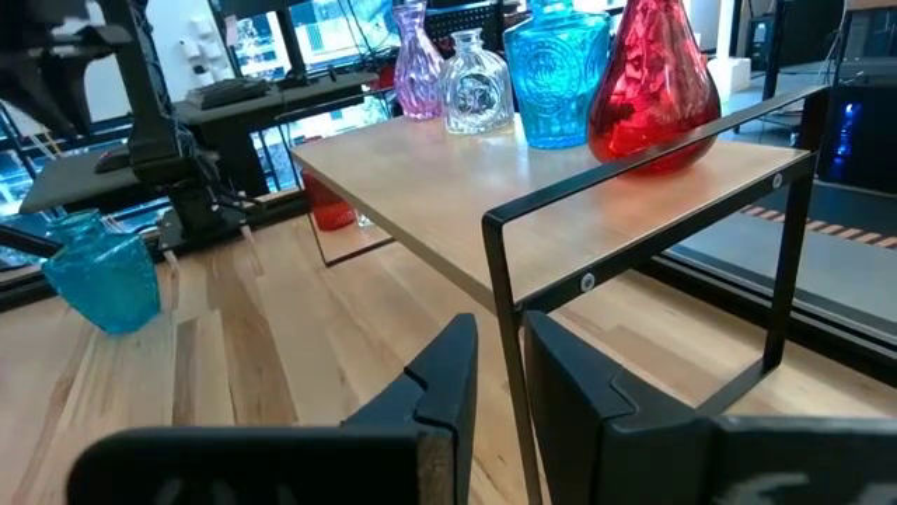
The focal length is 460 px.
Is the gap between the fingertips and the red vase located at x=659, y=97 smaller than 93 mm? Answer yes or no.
No

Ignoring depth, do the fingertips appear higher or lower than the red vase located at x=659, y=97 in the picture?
Lower

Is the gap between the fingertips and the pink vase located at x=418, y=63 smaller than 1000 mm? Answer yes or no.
Yes

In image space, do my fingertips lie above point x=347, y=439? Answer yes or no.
Yes

